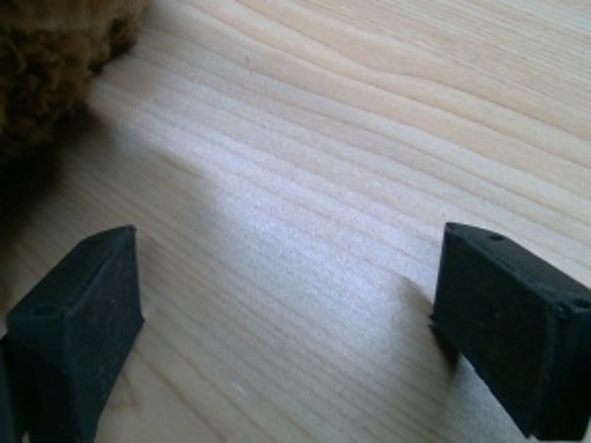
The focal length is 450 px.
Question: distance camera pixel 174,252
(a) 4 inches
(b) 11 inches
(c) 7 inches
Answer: (a) 4 inches

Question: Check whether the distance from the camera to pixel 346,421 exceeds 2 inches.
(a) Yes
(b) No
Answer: (a) Yes

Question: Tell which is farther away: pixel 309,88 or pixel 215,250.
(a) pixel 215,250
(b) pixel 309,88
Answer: (b) pixel 309,88

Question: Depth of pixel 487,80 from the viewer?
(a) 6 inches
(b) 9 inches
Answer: (a) 6 inches

